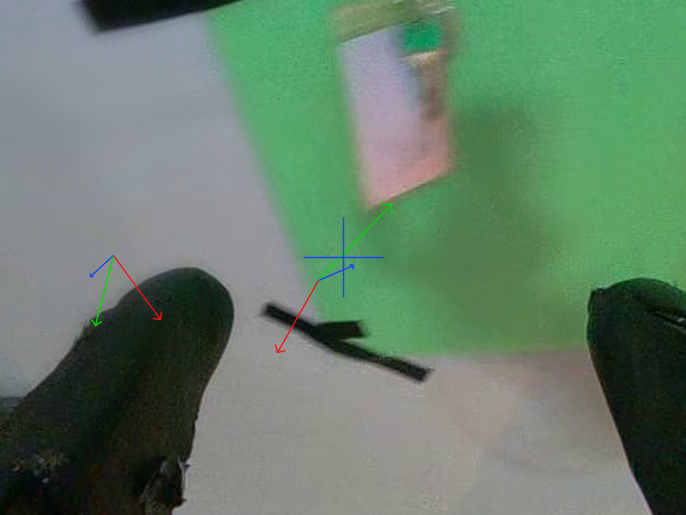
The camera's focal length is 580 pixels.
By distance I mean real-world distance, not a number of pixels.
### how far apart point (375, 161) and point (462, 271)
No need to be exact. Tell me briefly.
Looks like 0.09m.

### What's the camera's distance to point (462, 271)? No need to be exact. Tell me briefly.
I'd estimate 0.37m.

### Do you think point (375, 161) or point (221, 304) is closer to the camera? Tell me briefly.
point (221, 304)

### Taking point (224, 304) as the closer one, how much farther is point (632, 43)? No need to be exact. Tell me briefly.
It's 0.17m farther away.

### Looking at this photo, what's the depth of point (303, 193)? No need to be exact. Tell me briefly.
Approximately 0.36m.

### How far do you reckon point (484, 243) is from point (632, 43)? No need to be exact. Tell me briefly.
Around 0.14m.

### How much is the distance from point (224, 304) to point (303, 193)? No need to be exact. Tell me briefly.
Roughly 0.27m.

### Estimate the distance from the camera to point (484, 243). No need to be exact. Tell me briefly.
Estimated at 0.35m.

